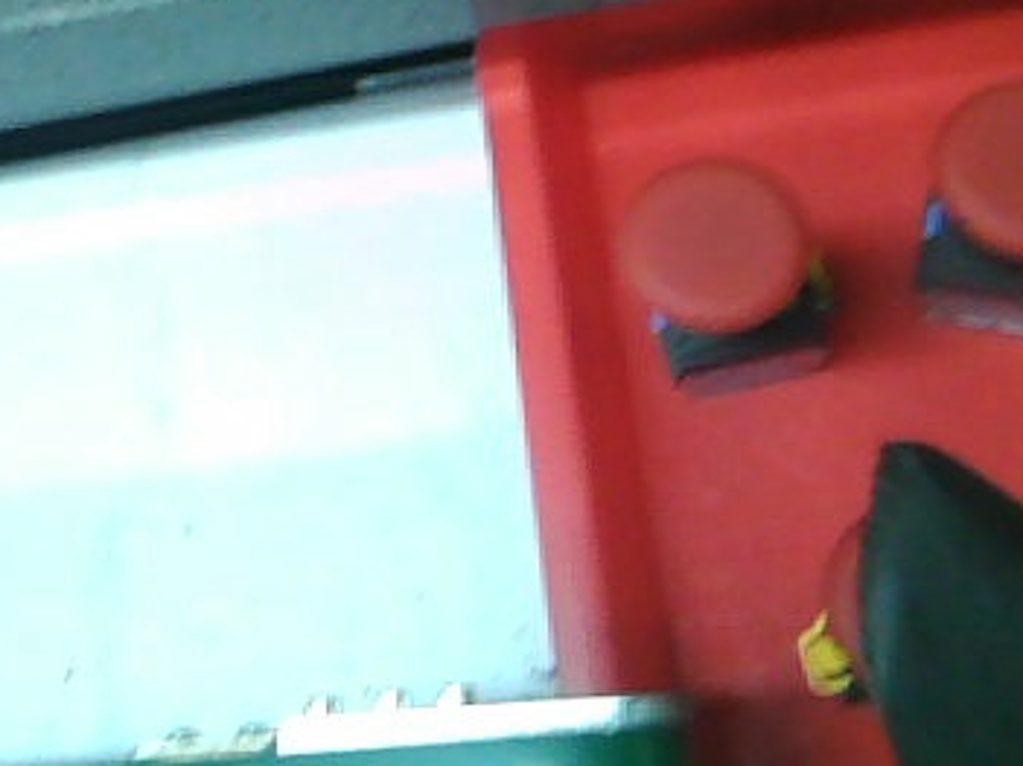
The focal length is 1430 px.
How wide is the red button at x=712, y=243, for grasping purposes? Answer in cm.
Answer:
Width-wise, the red button at x=712, y=243 comes in at 3.7 cm.
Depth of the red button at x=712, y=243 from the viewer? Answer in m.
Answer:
From the viewpoint of this photo, the red button at x=712, y=243 is 0.291 m away.
